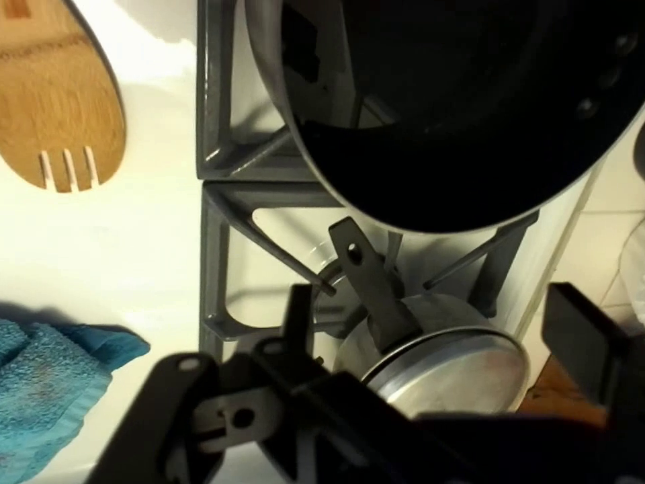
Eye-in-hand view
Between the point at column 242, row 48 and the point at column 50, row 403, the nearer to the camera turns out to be the point at column 242, row 48.
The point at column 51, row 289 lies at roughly 33 cm from the camera.
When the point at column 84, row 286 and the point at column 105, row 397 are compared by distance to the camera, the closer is the point at column 84, row 286.
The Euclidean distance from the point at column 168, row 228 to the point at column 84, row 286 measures 7 cm.
